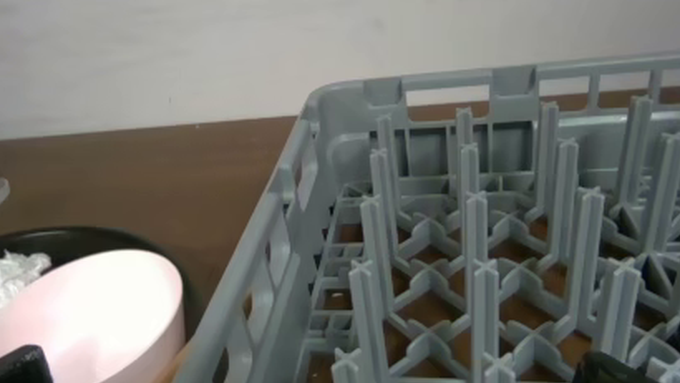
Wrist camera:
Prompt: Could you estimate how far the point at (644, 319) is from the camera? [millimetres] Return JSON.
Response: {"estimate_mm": 316}

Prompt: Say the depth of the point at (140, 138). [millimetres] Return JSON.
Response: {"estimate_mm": 664}

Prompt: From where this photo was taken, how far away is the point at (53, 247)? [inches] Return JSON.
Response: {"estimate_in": 17.6}

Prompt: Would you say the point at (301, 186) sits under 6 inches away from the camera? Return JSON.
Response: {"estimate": false}

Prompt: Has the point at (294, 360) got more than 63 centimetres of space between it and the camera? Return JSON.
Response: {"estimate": false}

